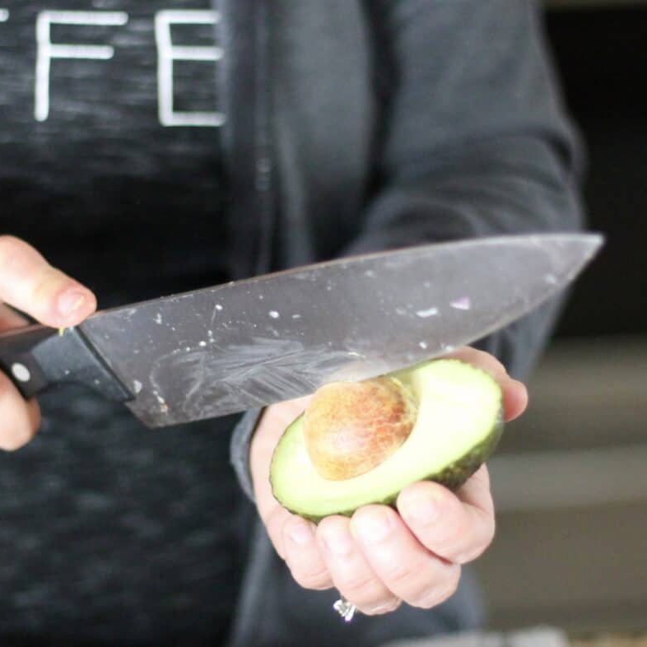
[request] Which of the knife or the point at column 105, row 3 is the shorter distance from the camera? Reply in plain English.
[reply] The knife is nearer.
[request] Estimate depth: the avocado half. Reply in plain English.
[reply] Approximately 56.1 cm.
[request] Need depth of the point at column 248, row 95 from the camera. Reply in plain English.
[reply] 84.6 cm, roughly.
